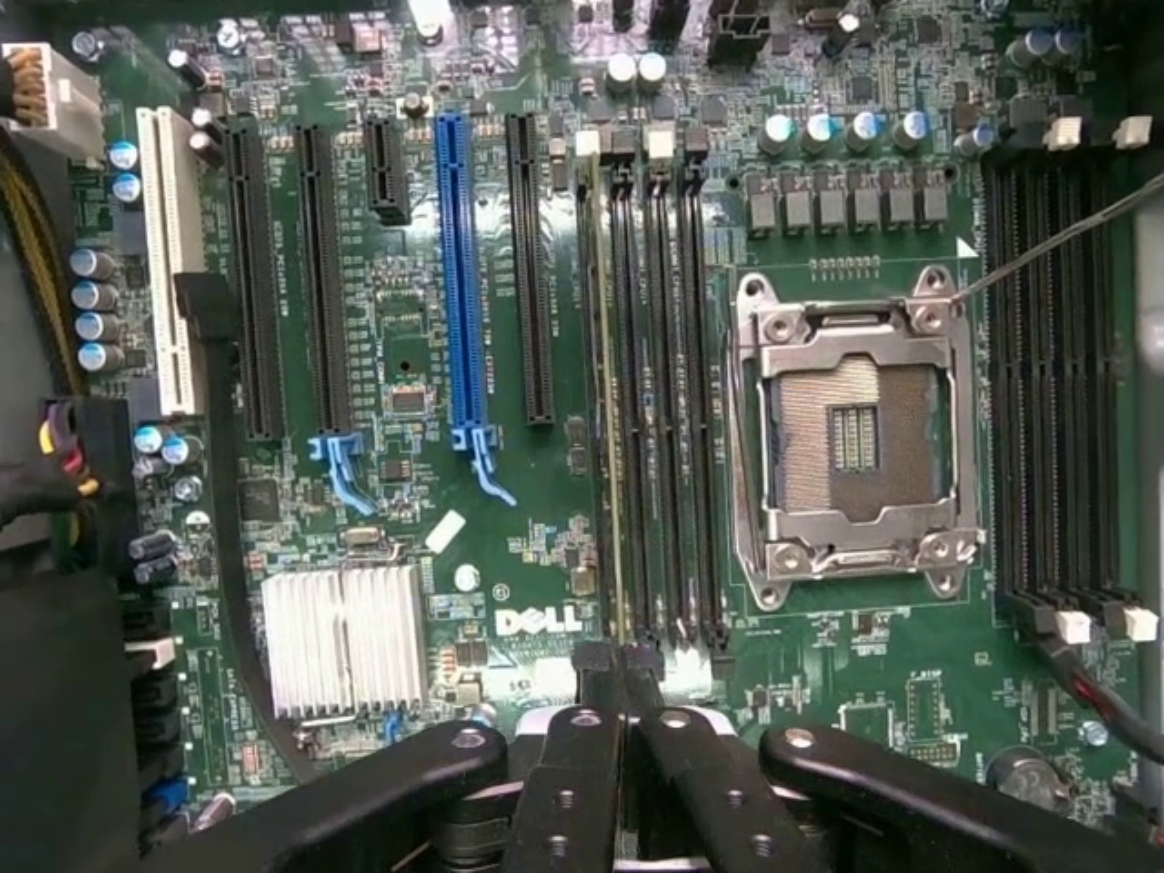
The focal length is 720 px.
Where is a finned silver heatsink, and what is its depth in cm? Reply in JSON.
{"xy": [346, 639], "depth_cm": 21.4}
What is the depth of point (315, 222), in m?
0.212
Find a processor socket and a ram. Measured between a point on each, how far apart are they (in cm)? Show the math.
Processor socket: pixel (855, 426), depth: about 22.1 cm
Ram: pixel (604, 419), depth: about 21.6 cm
Gap across the image: about 7.8 cm
Depth gap = 22.1 - 21.6 = 0.5 cm
Distance = sqrt(gap across the image^2 + depth gap^2) = sqrt(7.8^2 + 0.5^2) = 7.8 cm
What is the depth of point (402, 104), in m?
0.213
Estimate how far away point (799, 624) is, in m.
0.226
